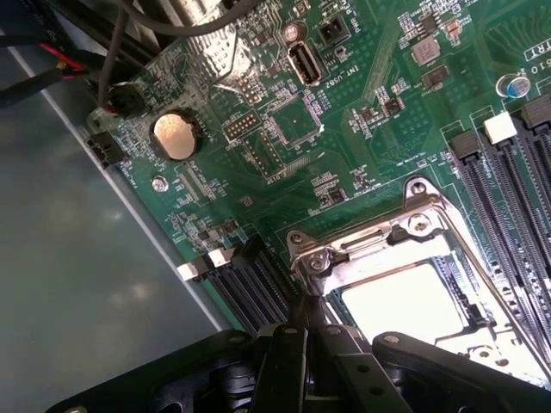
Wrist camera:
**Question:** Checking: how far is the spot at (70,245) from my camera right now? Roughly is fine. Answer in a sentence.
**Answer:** The camera is 13 centimeters from the spot at (70,245).

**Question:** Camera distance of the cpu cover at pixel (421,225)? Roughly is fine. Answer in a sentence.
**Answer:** The camera is 13 centimeters from the cpu cover at pixel (421,225).

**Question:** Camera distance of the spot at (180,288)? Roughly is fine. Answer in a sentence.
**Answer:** The camera is 17 centimeters from the spot at (180,288).

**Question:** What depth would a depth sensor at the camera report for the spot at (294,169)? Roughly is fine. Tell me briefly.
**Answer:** 14 centimeters or so.

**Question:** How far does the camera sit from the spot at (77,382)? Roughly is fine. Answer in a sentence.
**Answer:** The depth is 12 centimeters.

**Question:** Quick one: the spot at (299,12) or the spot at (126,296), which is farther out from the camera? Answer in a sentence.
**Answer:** The spot at (126,296) is more distant.

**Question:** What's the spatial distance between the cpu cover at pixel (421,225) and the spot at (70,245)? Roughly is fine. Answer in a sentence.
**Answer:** It's about 14 centimeters.

